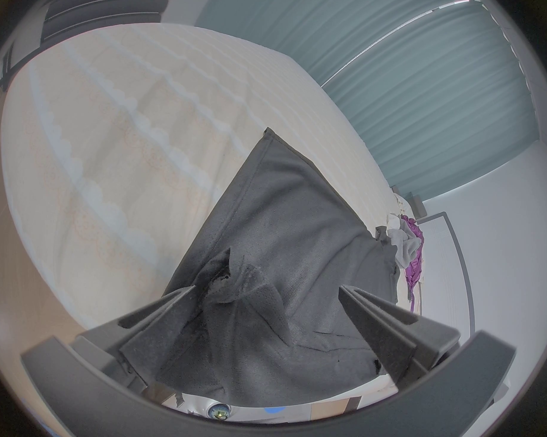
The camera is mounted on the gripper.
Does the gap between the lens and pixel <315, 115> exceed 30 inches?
no
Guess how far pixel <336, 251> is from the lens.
9.1 inches
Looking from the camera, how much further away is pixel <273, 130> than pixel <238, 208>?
3.7 inches
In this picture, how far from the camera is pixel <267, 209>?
6.6 inches
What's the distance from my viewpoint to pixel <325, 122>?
19.0 inches
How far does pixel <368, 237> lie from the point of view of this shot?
13.4 inches
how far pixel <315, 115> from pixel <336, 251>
17.4 inches
